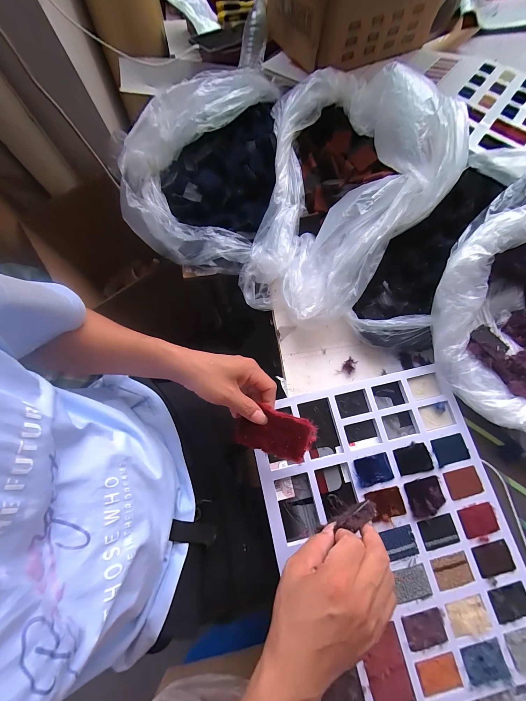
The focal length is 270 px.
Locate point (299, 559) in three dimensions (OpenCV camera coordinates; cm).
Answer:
(3.8, 21.7, 27.9)

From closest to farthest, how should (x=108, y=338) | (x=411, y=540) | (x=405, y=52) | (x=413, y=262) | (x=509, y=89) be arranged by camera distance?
(x=108, y=338)
(x=411, y=540)
(x=413, y=262)
(x=509, y=89)
(x=405, y=52)

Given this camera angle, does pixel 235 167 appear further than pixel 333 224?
Yes

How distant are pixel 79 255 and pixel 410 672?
1339 mm

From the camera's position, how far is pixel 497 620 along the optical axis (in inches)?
14.54

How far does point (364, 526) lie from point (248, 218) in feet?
1.844

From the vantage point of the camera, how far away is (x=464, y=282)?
0.427 m

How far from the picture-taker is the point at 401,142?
46.9cm

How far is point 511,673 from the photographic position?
35.4 cm

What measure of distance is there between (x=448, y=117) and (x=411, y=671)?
82.7cm

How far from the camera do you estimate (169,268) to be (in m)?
0.931

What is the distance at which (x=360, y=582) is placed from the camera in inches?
9.48

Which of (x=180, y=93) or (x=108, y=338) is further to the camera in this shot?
(x=180, y=93)

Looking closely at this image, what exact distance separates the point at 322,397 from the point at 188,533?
0.278m

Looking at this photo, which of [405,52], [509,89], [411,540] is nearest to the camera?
[411,540]

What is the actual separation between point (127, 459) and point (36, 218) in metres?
1.016

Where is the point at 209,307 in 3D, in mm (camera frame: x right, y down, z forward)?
(-244, -197, 1215)

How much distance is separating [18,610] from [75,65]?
41.71 inches

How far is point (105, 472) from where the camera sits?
287mm

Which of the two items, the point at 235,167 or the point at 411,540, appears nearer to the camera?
the point at 411,540

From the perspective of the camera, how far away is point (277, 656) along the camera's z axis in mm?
230

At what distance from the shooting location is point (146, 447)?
35.4 cm

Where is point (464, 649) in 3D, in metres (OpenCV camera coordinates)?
(0.272, 0.404, 0.363)
